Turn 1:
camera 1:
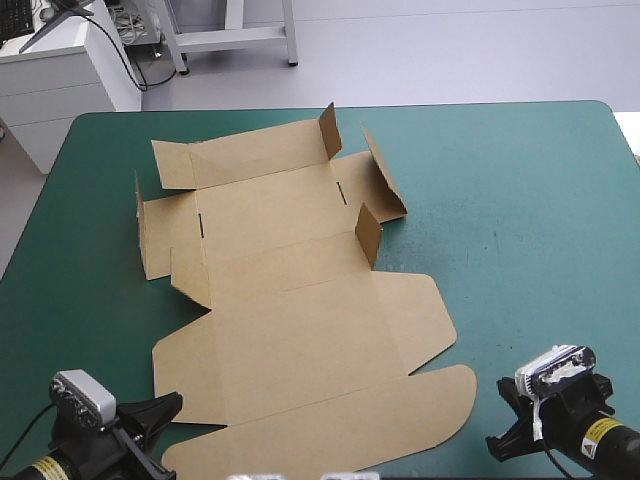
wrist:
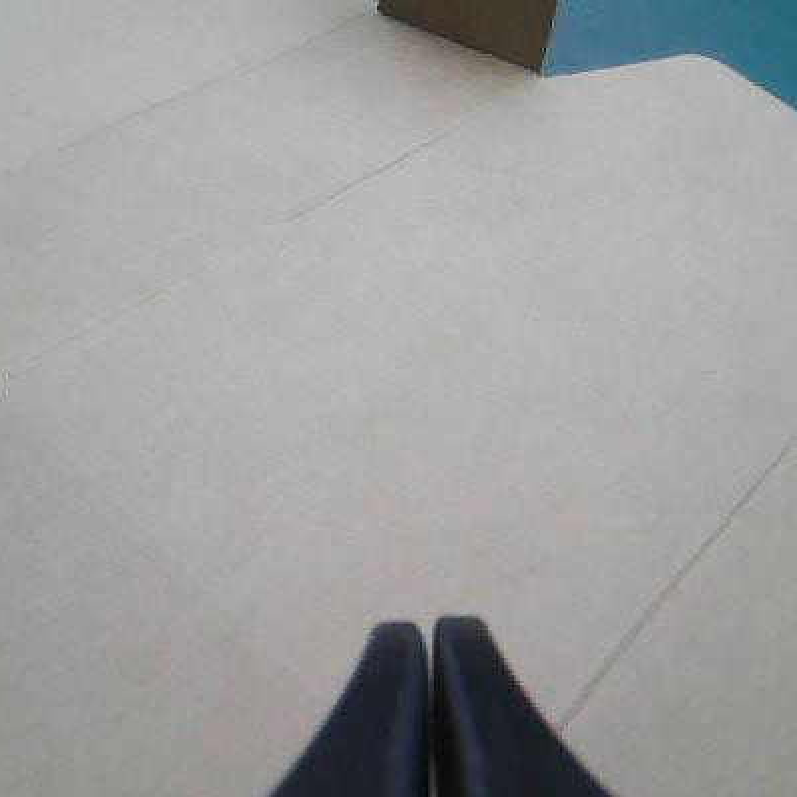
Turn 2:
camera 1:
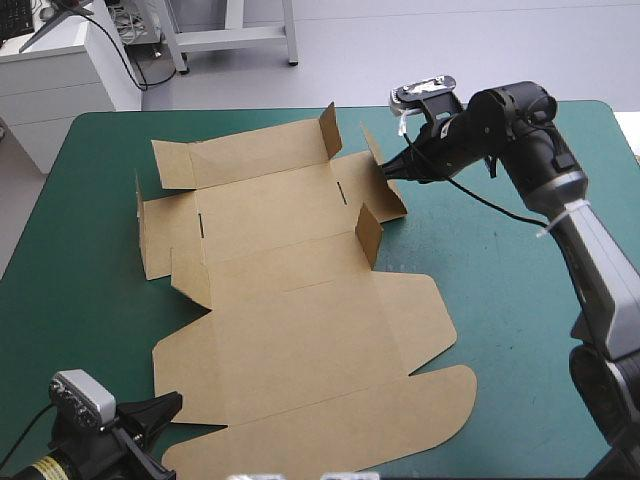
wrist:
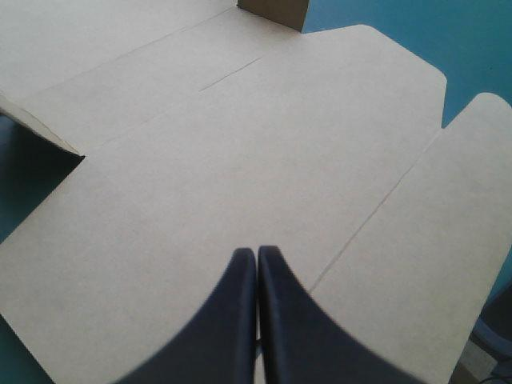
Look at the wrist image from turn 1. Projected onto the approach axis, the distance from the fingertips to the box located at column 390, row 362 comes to 22.5 cm.
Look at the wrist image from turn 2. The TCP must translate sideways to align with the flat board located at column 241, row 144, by 1.0 cm left.
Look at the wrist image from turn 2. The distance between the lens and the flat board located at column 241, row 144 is 34.1 cm.
